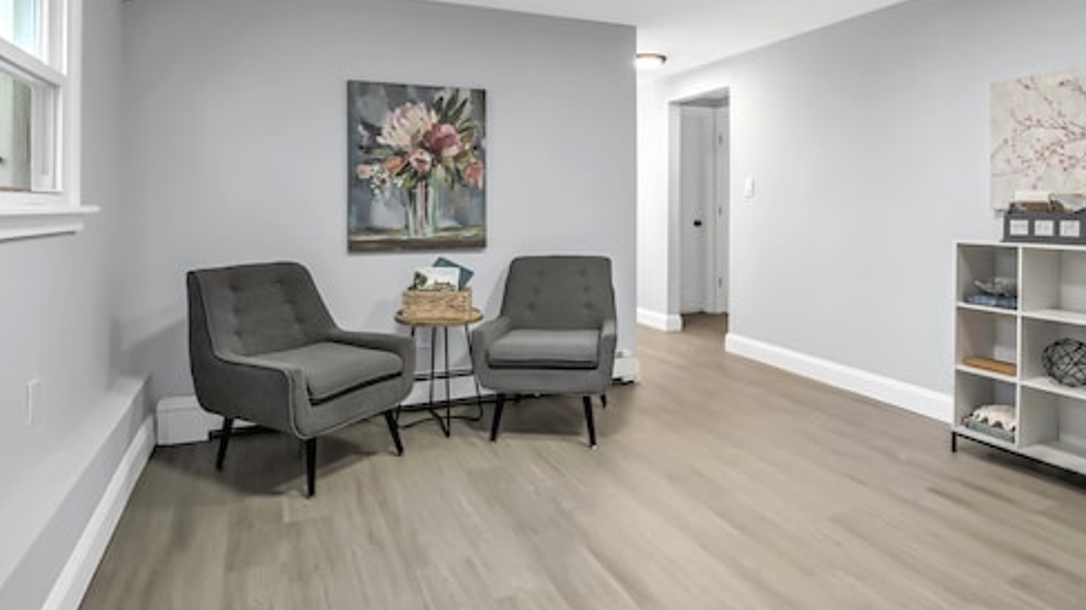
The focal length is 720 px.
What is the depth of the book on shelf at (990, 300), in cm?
336.3
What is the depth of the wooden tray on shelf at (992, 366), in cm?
338.3
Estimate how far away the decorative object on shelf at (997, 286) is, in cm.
345.1
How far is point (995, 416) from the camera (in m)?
3.318
